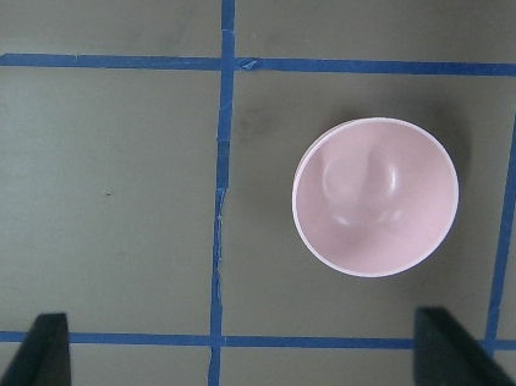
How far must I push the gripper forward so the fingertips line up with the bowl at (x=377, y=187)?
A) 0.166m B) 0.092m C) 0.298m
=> C) 0.298m
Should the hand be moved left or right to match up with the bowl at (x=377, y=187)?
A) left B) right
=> B) right
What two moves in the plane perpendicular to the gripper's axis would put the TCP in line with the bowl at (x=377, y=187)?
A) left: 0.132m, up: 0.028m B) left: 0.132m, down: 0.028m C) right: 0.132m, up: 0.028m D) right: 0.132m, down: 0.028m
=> D) right: 0.132m, down: 0.028m
